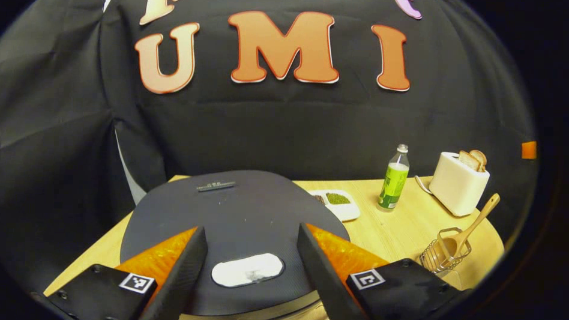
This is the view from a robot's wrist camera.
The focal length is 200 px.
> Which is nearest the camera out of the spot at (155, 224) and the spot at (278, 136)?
the spot at (155, 224)
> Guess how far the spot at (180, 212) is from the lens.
177 mm
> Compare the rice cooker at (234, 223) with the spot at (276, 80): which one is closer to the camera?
the rice cooker at (234, 223)
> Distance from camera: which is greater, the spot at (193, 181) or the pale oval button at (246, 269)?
the spot at (193, 181)
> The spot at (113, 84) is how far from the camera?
591 mm
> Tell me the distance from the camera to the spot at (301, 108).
632 mm
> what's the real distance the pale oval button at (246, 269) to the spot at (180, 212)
107 mm
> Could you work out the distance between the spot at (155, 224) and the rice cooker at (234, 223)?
84 mm
